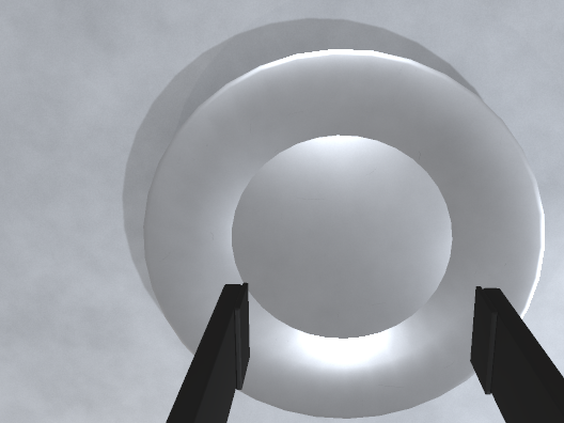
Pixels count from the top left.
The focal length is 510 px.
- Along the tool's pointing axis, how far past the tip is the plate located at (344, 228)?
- 18.1 centimetres along the approach axis.
